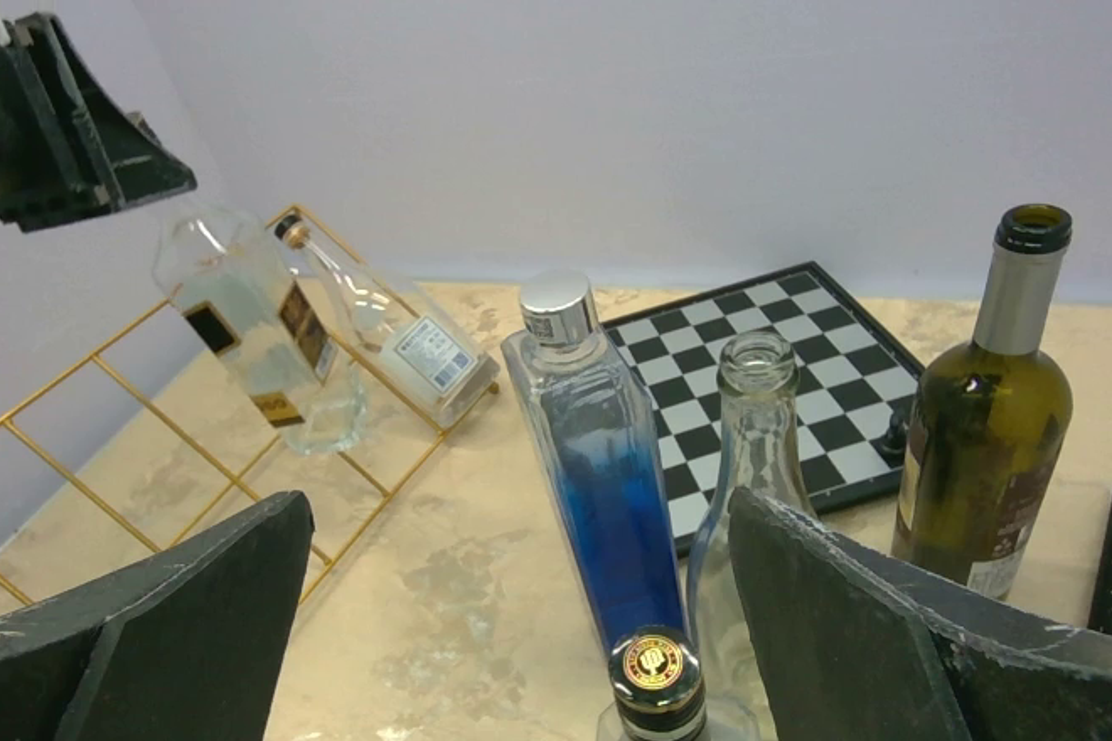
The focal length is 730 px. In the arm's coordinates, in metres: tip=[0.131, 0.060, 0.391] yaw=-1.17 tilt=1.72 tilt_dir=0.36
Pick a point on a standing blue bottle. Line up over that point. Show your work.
Standing blue bottle: at (610, 474)
Spot straight below the gripper: below the image
Gap right in the image ~ 0.012 m
Gap up in the image ~ 0.177 m
Image right, in the arm's axes = (cos(yaw), sin(yaw)) = (cos(-1.17), sin(-1.17)) = (0.390, -0.921)
Image up, in the arm's axes = (-sin(yaw), cos(yaw)) = (0.921, 0.390)
Move = gap right * image right + gap up * image up = 0.012 * (0.390, -0.921) + 0.177 * (0.921, 0.390) = (0.168, 0.058) m
New position = tip + move = (0.131, 0.060) + (0.168, 0.058) = (0.299, 0.118) m
Distance to move = sqrt(0.168**2 + 0.058**2) = 0.178 m
Lined up before moving (within 0.02 m)? 0.178 >= 0.02, so no
